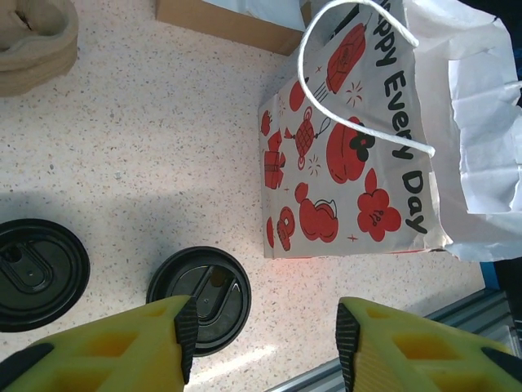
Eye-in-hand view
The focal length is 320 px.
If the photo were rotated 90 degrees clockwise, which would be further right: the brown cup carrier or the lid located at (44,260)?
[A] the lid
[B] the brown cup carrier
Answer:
B
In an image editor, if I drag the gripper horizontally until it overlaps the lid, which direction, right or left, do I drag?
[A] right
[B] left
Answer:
B
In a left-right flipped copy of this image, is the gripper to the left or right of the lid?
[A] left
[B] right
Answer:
A
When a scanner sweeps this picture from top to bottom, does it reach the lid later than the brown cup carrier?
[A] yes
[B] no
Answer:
A
